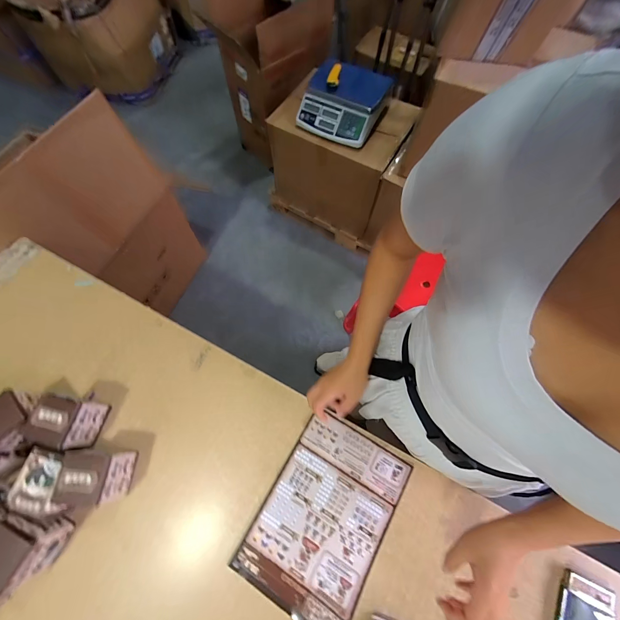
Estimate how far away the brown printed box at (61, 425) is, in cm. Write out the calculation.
Edge pixels: (26, 421), (106, 420)
Real size ≈ 14.3 cm
Size in pixels = √((106 - 26)² + (421 - 420)²) = 80 px
Focal length ≈ 290 px
Depth = focal length × real size / size in pixels = 290 × 14.3 / 80 = 51.8 cm
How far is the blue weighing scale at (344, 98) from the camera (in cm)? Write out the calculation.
Edge pixels: (307, 86), (383, 114)
Real size ≈ 29.2 cm
Size in pixels = √((383 - 307)² + (114 - 86)²) = 81 px
Depth = focal length × real size / size in pixels = 290 × 29.2 / 81 = 104.5 cm
